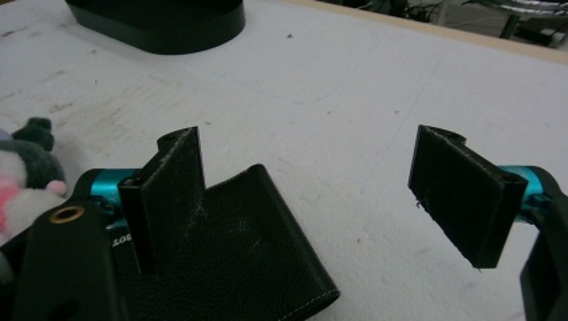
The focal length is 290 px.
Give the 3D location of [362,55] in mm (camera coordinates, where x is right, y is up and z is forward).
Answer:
(87, 115, 320)

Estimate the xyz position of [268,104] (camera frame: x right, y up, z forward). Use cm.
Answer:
(-1.4, 5.1, 26.7)

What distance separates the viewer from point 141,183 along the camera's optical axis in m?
0.070

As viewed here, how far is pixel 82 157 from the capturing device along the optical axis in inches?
9.15

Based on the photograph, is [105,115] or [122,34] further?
[122,34]

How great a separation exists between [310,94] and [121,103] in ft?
0.597

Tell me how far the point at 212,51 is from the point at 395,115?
22.4cm

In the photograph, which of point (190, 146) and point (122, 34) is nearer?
point (190, 146)

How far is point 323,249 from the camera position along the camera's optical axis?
0.170 metres

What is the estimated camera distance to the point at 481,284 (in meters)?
0.152

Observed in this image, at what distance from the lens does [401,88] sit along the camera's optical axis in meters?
0.273

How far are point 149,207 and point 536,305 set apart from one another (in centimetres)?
9.0

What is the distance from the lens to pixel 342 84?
28.2cm

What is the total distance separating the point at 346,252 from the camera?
0.168 meters

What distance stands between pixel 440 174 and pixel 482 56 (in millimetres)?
291

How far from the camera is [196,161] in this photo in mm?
101

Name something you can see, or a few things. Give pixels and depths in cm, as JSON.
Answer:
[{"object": "wallet", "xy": [248, 254], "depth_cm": 16.8}, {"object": "plush toy", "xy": [31, 181], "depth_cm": 16.7}]
